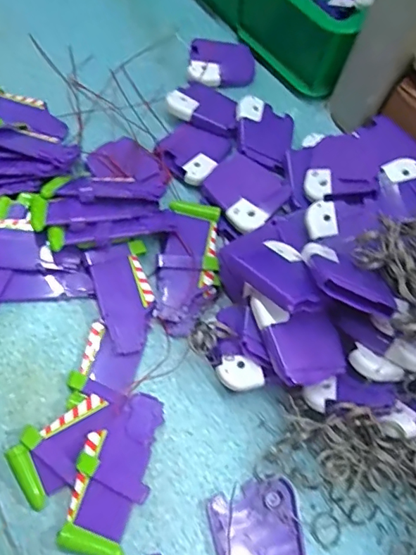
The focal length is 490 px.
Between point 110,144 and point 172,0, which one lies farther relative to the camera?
point 172,0

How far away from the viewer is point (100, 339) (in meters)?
0.330

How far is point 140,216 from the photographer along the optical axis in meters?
0.348

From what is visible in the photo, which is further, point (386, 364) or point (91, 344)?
point (91, 344)

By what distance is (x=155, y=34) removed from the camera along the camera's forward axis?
18.09 inches

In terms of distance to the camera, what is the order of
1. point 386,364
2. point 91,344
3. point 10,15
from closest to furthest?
point 386,364 → point 91,344 → point 10,15

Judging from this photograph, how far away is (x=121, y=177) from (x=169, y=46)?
170 mm

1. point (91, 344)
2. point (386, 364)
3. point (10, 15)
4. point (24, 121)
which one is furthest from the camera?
point (10, 15)

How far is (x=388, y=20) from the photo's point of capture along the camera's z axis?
0.362m

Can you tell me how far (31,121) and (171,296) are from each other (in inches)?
7.54

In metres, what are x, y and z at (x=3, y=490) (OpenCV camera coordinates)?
(-0.120, 0.125, 0.291)

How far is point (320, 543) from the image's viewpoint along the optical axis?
11.76 inches

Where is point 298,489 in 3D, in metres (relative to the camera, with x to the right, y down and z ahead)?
(0.055, 0.128, 0.307)

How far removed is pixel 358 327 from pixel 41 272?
0.214m

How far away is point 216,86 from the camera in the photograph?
1.441 ft

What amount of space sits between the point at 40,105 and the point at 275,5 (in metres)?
0.235

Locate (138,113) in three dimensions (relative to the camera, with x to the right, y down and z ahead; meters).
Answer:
(-0.059, -0.138, 0.409)

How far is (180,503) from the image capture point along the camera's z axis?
0.300m

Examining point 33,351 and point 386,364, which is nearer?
point 386,364

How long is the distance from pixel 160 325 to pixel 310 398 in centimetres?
11.0

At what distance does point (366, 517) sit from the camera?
1.011ft

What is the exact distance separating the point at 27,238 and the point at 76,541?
0.195m

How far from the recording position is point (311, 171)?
373mm
